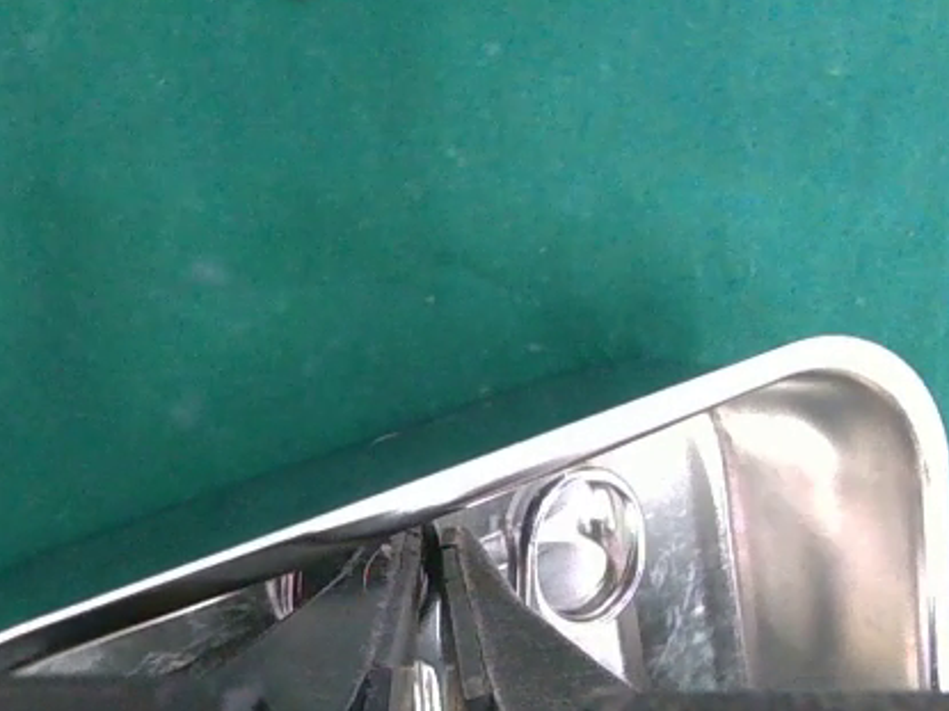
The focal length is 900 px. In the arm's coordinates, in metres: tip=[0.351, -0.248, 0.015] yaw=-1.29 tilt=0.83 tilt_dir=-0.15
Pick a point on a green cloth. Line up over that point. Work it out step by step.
Green cloth: pixel (78, 229)
Going straight down, the gripper lands at: (417, 539)
Error right in the image ≈ -0.053 m
Error up in the image ≈ 0.048 m
Image right, in the arm's axes = (cos(yaw), sin(yaw)) = (cos(-1.29), sin(-1.29)) = (0.277, -0.961)
Image up, in the arm's axes = (-sin(yaw), cos(yaw)) = (0.961, 0.277)
Move = error right × image right + error up × image up = -0.053 × (0.277, -0.961) + 0.048 × (0.961, 0.277) = (0.031, 0.064) m
New position = tip + move = (0.351, -0.248) + (0.031, 0.064) = (0.382, -0.184) m
Length of the move = √(0.031² + 0.064²) = 0.071 m
Lined up before the move (within 0.02 m)? 0.071 ≥ 0.02, so no
